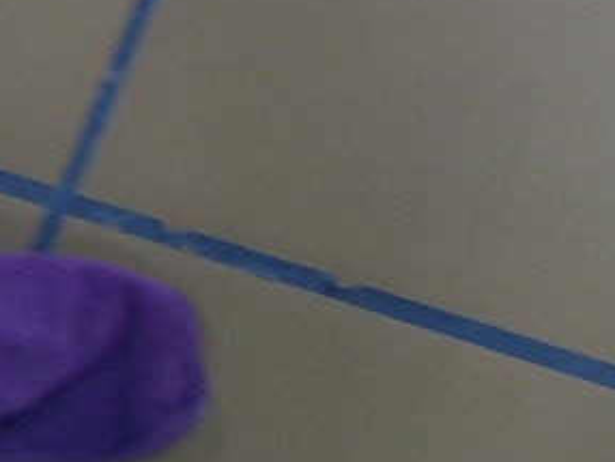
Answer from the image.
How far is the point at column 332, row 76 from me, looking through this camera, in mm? 452 millimetres
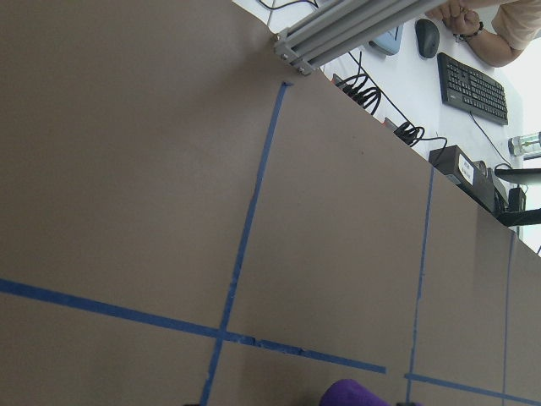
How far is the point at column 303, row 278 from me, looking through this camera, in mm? 526 millimetres
